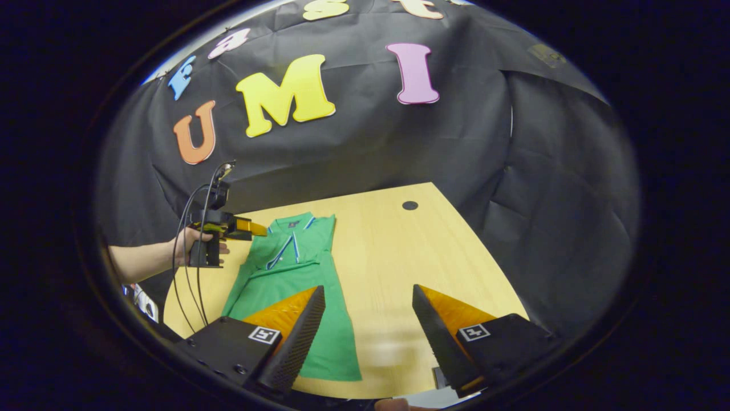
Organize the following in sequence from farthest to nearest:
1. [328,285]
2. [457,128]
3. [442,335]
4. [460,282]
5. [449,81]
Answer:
[457,128], [449,81], [328,285], [460,282], [442,335]

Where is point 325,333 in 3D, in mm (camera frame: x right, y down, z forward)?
(-79, 272, 276)

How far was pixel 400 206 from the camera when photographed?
2.033ft

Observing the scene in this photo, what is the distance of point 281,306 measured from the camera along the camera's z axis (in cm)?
10.1

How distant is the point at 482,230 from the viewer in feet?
2.75

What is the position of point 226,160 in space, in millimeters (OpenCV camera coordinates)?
(-583, -236, 570)

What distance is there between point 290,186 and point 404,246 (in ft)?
1.68

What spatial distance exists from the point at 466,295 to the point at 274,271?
46.9cm

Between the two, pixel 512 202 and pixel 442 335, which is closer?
pixel 442 335

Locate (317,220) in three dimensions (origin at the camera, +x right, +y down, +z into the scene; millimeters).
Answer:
(-168, 41, 615)

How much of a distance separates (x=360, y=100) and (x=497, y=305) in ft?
2.42

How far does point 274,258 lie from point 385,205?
41.5cm

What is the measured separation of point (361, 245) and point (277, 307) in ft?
1.29

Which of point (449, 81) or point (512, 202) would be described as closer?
point (449, 81)

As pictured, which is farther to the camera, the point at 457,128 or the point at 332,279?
the point at 457,128

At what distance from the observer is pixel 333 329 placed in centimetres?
28.4

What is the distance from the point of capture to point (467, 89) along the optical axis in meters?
0.45

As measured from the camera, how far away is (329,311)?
322mm

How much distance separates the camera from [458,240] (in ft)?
1.44

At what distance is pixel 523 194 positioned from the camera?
555 millimetres

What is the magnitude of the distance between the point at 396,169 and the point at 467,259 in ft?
1.48

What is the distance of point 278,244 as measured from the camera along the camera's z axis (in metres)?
0.52

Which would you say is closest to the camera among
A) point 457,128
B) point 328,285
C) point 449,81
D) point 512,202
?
point 328,285
